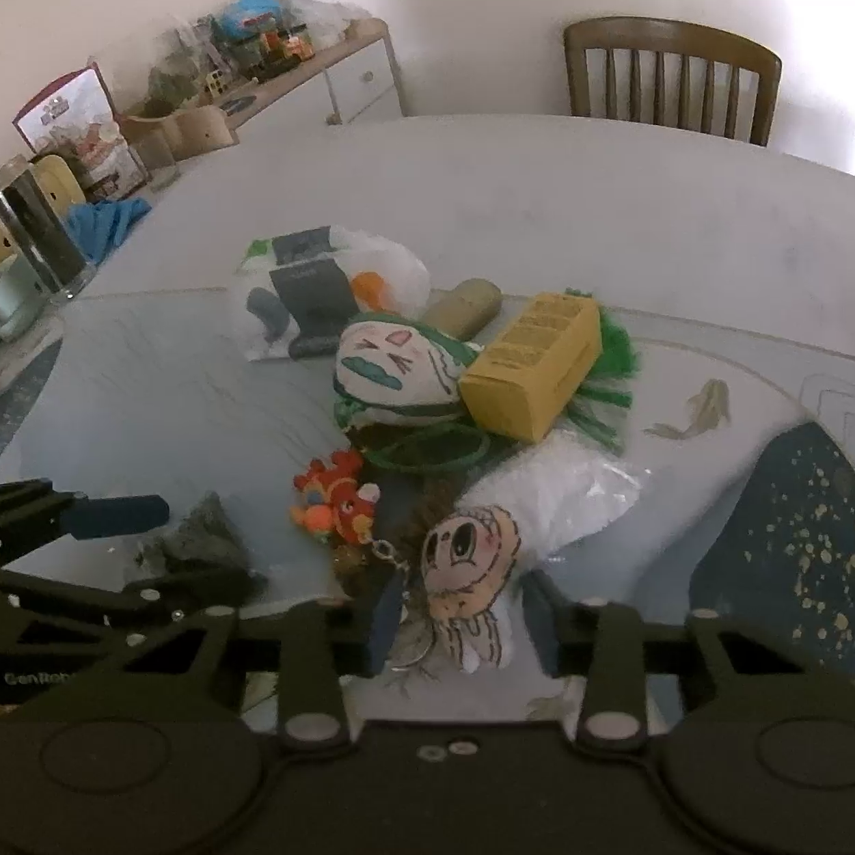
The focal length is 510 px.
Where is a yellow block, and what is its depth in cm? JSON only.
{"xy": [527, 376], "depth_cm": 19.3}
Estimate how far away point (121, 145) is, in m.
0.492
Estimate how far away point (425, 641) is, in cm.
18.7
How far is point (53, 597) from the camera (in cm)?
11.6
